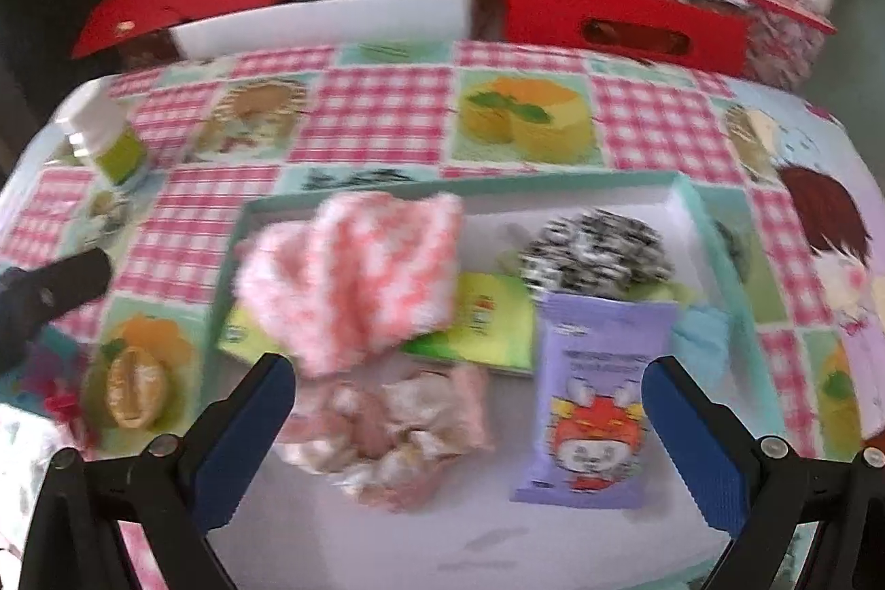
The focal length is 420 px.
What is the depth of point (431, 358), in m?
0.19
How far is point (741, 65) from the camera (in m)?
0.43
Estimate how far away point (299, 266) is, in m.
0.18
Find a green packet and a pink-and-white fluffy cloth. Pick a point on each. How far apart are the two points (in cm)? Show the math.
Green packet: pixel (493, 330), depth ≈ 18.5 cm
Pink-and-white fluffy cloth: pixel (342, 287), depth ≈ 17.5 cm
Offset in the image plane ≈ 6.9 cm
Depth offset = 18.5 − 17.5 = 1.0 cm
Total distance = √(offset in the image plane² + depth offset²) = √(6.9² + 1.0²) = 7.0 cm
